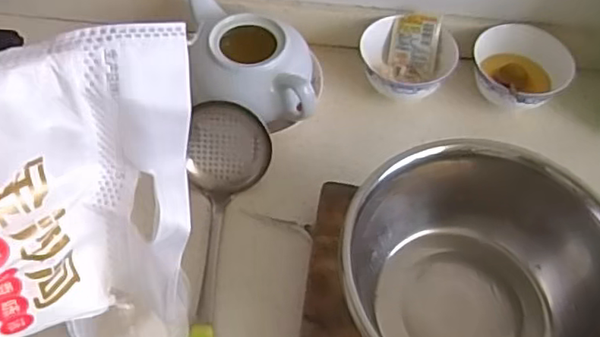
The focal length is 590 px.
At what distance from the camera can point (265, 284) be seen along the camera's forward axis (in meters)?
0.59

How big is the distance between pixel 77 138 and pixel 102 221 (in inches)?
3.01

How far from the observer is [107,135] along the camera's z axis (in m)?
0.38

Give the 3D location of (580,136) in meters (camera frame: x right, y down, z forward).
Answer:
(0.334, -0.038, 0.703)

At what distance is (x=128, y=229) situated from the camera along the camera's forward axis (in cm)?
41.3

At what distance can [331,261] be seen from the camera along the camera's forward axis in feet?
1.83

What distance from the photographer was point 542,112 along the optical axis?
0.71m

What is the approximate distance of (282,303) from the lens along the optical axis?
0.57 metres

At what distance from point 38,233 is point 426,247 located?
35.6cm

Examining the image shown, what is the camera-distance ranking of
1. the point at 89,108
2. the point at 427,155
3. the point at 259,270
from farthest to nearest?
1. the point at 259,270
2. the point at 427,155
3. the point at 89,108

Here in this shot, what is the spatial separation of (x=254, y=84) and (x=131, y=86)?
29.3 centimetres

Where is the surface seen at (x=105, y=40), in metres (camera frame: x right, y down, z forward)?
(-0.108, -0.071, 0.327)

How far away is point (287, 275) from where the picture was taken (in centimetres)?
59.0

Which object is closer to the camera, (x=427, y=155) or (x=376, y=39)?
(x=427, y=155)

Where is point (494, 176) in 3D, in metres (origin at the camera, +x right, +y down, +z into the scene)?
(0.173, 0.007, 0.525)

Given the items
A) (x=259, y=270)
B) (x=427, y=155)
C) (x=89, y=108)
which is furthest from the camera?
(x=259, y=270)

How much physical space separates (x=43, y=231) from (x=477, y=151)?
13.97 inches

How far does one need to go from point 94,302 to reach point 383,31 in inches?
18.34

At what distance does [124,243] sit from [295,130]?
31.1 cm

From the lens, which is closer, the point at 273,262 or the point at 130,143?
the point at 130,143

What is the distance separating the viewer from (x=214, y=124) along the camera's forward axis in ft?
2.03

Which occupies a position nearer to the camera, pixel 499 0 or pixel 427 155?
pixel 427 155

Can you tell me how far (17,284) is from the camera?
1.228 feet
